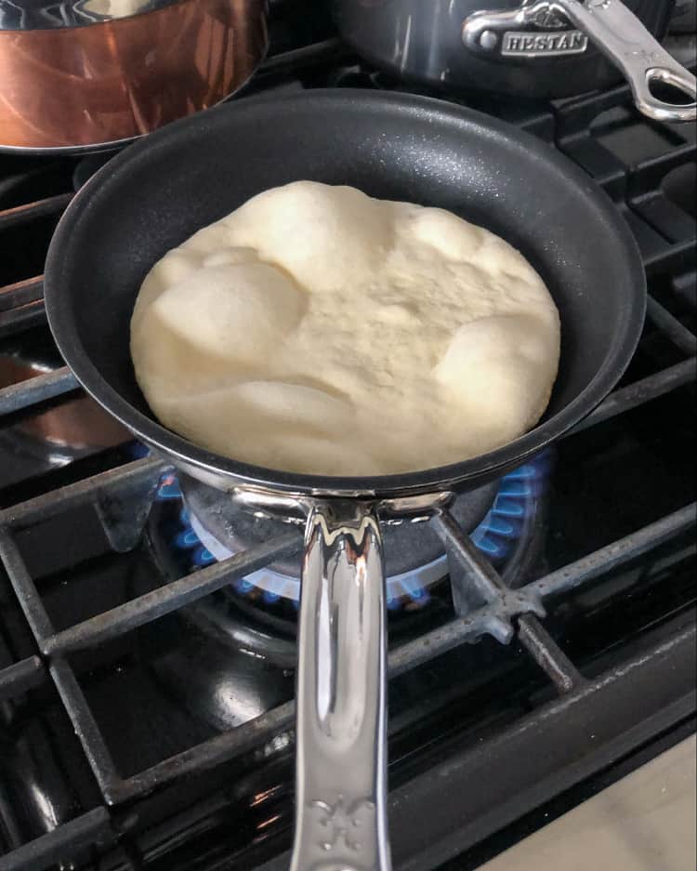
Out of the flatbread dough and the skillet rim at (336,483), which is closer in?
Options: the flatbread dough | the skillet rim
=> the skillet rim
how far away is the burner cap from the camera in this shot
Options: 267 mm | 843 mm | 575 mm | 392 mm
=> 575 mm
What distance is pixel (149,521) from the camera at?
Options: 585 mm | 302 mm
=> 585 mm
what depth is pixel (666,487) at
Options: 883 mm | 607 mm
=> 607 mm
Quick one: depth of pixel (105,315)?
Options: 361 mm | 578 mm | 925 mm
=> 578 mm
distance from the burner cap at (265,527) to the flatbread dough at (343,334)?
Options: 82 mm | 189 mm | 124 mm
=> 82 mm
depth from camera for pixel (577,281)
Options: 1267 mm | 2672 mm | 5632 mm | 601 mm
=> 601 mm
